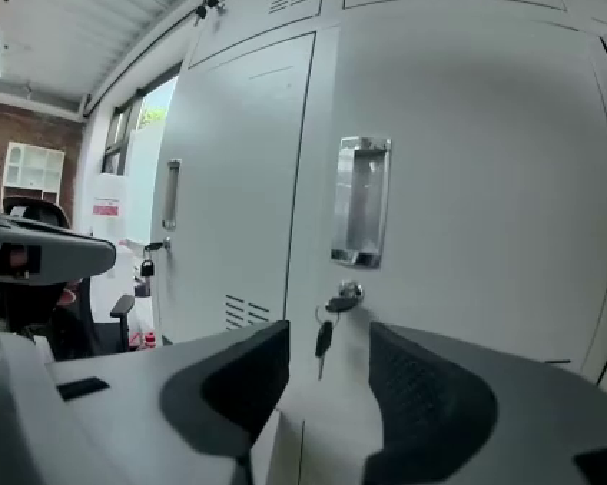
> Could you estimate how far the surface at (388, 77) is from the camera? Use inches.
around 5.9 in
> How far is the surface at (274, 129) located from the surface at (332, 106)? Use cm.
around 6.7 cm
